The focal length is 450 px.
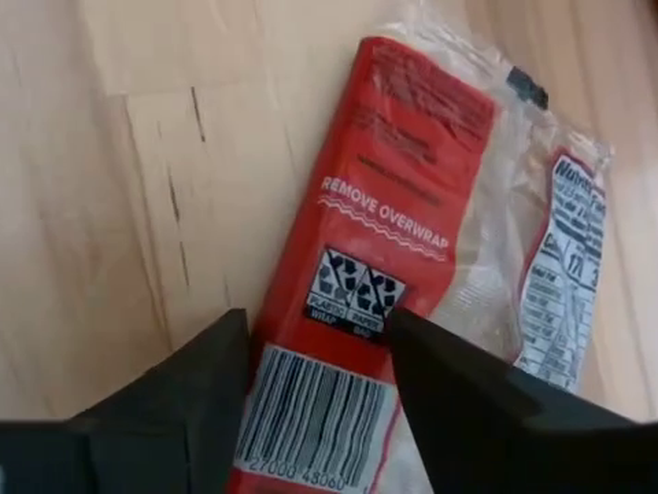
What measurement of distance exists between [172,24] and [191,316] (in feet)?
0.211

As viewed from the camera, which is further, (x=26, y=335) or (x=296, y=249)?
(x=296, y=249)

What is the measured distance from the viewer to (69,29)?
85 mm

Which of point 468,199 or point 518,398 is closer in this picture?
point 518,398

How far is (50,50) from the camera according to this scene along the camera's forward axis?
8.3cm

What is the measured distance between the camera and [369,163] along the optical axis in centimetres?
10.8

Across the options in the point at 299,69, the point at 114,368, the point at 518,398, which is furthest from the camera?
the point at 299,69

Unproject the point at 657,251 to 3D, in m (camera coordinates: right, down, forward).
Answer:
(0.119, 0.002, 0.174)

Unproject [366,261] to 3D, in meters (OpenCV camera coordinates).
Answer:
(0.009, 0.003, 0.106)

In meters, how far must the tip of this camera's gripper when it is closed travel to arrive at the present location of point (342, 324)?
0.008

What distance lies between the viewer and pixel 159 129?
0.093 metres

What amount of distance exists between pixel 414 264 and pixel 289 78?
0.055m

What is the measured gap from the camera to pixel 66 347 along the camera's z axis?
8.4 centimetres

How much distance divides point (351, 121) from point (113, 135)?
54mm

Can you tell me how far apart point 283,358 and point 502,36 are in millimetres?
117

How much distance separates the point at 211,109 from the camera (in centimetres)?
9.8

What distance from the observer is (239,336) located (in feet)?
0.293

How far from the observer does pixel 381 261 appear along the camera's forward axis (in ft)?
0.355

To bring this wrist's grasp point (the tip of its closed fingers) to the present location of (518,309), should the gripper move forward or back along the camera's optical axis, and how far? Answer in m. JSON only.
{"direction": "forward", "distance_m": 0.023}

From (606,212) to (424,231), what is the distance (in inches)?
3.35

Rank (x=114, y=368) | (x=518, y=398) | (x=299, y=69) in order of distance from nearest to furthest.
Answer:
(x=518, y=398), (x=114, y=368), (x=299, y=69)

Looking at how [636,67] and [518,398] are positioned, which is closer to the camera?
[518,398]

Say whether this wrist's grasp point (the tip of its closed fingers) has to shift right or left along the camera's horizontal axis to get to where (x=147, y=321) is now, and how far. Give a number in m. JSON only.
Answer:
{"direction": "left", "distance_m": 0.038}

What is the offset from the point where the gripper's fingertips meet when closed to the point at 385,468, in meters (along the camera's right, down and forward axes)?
(0.015, 0.035, 0.001)

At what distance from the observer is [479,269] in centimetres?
12.6

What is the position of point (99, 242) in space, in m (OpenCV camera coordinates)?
(-0.047, -0.001, 0.086)

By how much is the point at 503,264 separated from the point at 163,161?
9.5 centimetres
